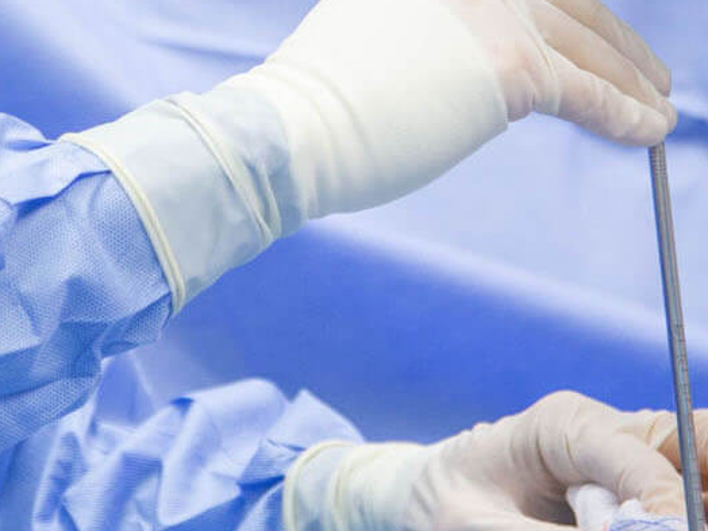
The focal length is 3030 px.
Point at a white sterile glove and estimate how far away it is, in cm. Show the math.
Position in the image: (384, 97)
Opposite edges: (135, 195), (611, 11)
Size in the image = √((611 − 135)² + (195 − 11)²) = 510 px
Physical size ≈ 16.2 cm
Distance from the camera = focal length × physical size ÷ size in the image = 3030 × 16.2 ÷ 510 = 96.2 cm
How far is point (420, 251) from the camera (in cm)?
129.0
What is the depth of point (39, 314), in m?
0.91
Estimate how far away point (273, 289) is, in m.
1.32
